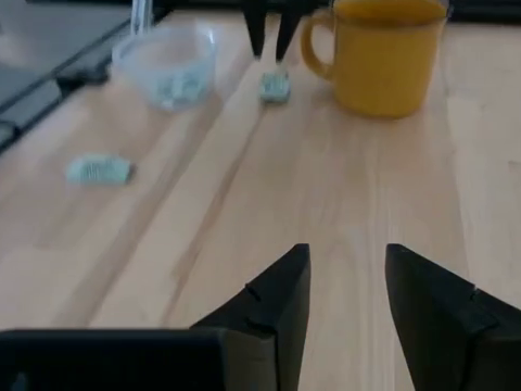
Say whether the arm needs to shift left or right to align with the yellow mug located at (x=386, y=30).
right
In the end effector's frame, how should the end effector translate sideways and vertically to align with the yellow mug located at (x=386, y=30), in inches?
right by 2.0 inches, then up by 3.3 inches
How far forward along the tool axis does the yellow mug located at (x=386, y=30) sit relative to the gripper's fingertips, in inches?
about 8.8 inches
